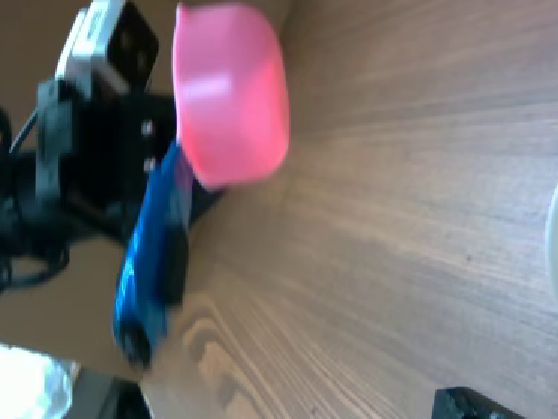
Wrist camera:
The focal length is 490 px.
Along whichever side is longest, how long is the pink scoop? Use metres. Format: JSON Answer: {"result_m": 0.069}
